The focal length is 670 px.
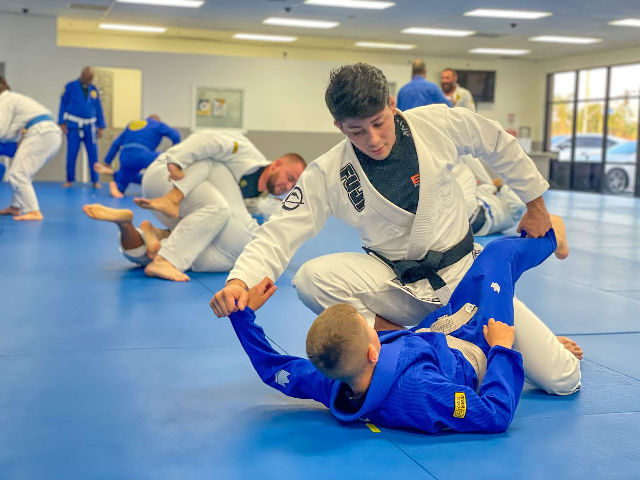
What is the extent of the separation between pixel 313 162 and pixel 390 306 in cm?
64

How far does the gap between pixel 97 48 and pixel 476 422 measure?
51.5 ft

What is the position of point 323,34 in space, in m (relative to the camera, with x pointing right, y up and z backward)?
(0.10, 5.04, -16.41)

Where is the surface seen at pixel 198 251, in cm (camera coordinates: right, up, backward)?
(-84, -8, -462)

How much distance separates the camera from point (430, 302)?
2.59 m

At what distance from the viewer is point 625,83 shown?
17.5 meters

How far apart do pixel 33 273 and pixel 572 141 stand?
694 inches

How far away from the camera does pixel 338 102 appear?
7.24 feet

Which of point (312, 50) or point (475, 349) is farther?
point (312, 50)

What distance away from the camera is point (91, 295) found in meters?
3.89

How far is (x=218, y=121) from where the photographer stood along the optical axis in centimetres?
1667

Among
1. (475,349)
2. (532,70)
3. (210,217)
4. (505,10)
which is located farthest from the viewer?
(532,70)

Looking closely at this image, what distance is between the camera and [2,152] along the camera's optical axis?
7855 mm

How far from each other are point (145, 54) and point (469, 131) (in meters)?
14.7

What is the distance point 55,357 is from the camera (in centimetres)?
269

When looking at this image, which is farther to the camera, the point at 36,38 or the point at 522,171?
the point at 36,38

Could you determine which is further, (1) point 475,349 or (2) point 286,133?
(2) point 286,133

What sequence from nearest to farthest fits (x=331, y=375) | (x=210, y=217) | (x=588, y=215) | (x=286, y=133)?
1. (x=331, y=375)
2. (x=210, y=217)
3. (x=588, y=215)
4. (x=286, y=133)

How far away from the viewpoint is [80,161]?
51.4ft

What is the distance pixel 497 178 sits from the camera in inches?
362

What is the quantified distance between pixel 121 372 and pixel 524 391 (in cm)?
149

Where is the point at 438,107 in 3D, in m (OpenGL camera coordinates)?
(0.47, 0.52, -2.65)

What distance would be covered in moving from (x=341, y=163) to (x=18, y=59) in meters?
14.3
